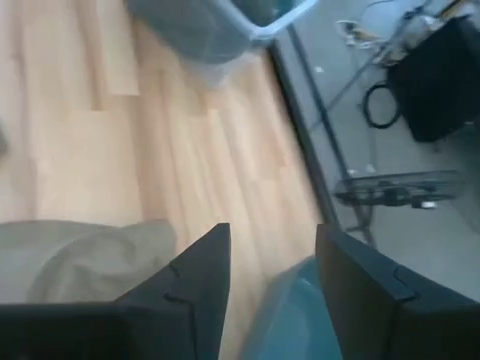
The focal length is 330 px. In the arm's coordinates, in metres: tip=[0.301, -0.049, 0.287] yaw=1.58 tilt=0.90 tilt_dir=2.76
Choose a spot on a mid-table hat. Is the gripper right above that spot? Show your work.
Mid-table hat: at (48, 265)
Where the gripper would land: (138, 307)
Offset right in the image ≈ -0.092 m
Offset up in the image ≈ 0.028 m
Image right, in the arm's axes = (cos(yaw), sin(yaw)) = (cos(1.58), sin(1.58)) = (-0.009, 1.000)
Image up, in the arm's axes = (-sin(yaw), cos(yaw)) = (-1.000, -0.009)
Move = offset right × image right + offset up × image up = -0.092 × (-0.009, 1.000) + 0.028 × (-1.000, -0.009) = (-0.027, -0.092) m
Target = tip + move = (0.301, -0.049) + (-0.027, -0.092) = (0.274, -0.141) m
Distance to move = √((-0.027)² + (-0.092)²) = 0.096 m
Lined up (within 0.02 m)? 0.096 ≥ 0.02, so no
